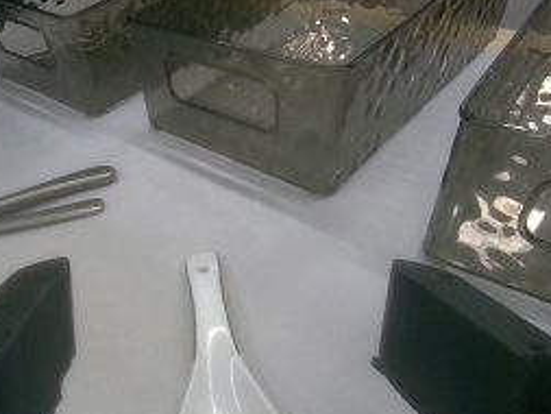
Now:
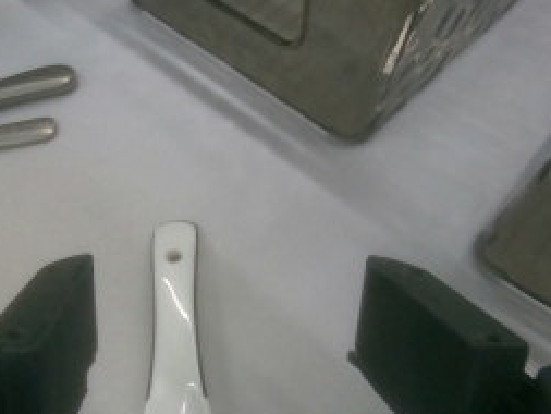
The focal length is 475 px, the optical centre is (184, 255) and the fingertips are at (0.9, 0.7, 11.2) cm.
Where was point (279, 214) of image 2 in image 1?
[278, 243]
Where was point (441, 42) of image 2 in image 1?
[371, 124]
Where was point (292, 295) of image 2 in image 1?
[297, 292]
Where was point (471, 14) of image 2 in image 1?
[388, 108]
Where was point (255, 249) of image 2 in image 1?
[264, 265]
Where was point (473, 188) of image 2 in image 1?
[415, 215]
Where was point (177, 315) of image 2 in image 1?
[211, 305]
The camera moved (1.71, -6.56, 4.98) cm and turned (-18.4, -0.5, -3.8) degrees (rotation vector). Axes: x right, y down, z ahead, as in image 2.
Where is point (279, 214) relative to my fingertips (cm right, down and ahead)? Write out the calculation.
In image 1: (278, 243)
Lens distortion: small
Corrected for the turn = (278, 243) rotated by (18.4, 0.5, 3.8) degrees = (294, 91)
Disparity in y = 91 - 214 = -123 px
Pixels from centre = 91 - 255 = -164 px
Depth = (focal length * move down - pixels from centre * move ahead) / disparity = (475 * (-6.56) - (-164) * 4.98) / (-123) = (-3116 - (-816.72)) / (-123) = -2299.28 / (-123) = 18.7 cm
Right of the camera = (x - centre x) * depth / focal length = (279 - 184) * 18.7 / 475 = 3.7 cm
Down from the camera = (y - centre y) * depth / focal length = (214 - 255) * 18.7 / 475 = -1.6 cm
From the fingertips = (right, down, depth) - fingertips = (3.7, -1.6, 18.7) - (0.9, 0.7, 11.2) = (2.8, -2.3, 7.5) cm
Would closing now pinch that exact spot? no
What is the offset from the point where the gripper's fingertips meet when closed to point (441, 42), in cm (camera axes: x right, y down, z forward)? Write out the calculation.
In image 1: (371, 124)
Lens distortion: small
Corrected for the turn = (371, 124) rotated by (18.4, 0.5, 3.8) degrees = (421, -48)
Disparity in y = -48 - 42 = -90 px
Pixels from centre = -48 - 255 = -303 px
Depth = (focal length * move down - pixels from centre * move ahead) / disparity = (475 * (-6.56) - (-303) * 4.98) / (-90) = (-3116 - (-1508.94)) / (-90) = -1607.06 / (-90) = 17.9 cm
Right of the camera = (x - centre x) * depth / focal length = (441 - 184) * 17.9 / 475 = 9.7 cm
Down from the camera = (y - centre y) * depth / focal length = (42 - 255) * 17.9 / 475 = -8.0 cm
From the fingertips = (right, down, depth) - fingertips = (9.7, -8.0, 17.9) - (0.9, 0.7, 11.2) = (8.8, -8.7, 6.7) cm
Would closing now pinch that exact spot? no
